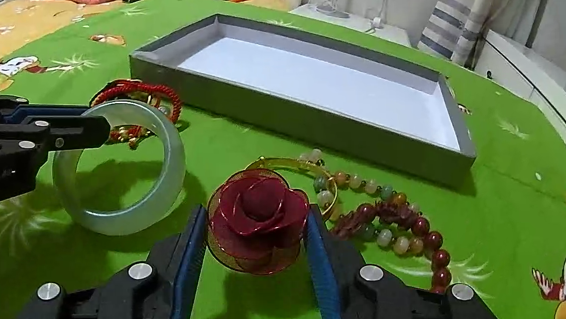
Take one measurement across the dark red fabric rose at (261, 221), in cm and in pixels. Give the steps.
Actual span ≈ 3.6 cm
Endpoints: (208, 210), (302, 231)
Span in pixels = √((302 - 208)² + (231 - 210)²) = 96 px
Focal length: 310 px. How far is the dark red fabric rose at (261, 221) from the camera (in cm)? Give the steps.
Depth = focal length · actual span / span in pixels = 310 · 3.6 / 96 = 11.6 cm
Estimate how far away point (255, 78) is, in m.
0.304
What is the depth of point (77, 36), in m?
0.375
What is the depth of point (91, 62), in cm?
30.9
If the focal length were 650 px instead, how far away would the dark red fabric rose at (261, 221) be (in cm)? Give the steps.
Depth = focal length · actual span / span in pixels = 650 · 3.6 / 96 = 24.4 cm
